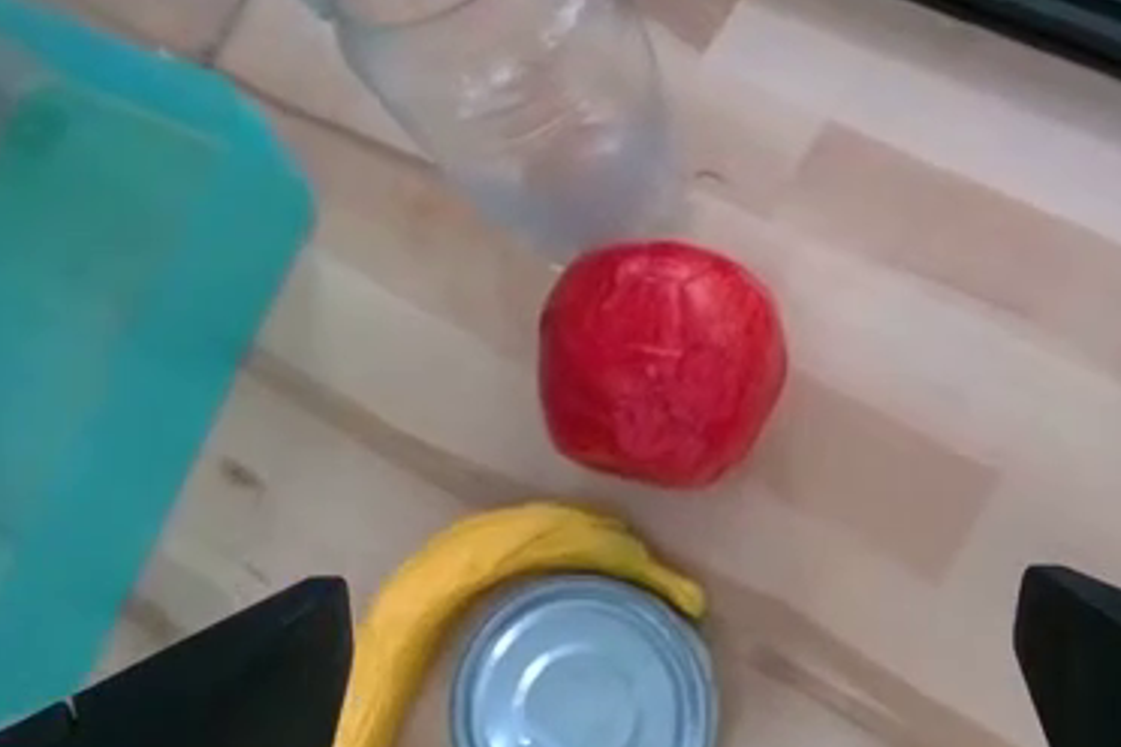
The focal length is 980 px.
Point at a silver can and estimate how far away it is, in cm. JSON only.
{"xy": [583, 679], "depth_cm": 31.4}
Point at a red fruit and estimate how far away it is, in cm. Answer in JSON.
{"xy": [664, 356], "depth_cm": 27.6}
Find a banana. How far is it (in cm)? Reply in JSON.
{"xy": [543, 537], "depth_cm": 32.4}
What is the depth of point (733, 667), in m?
0.33
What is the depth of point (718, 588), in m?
0.34
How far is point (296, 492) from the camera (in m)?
0.38
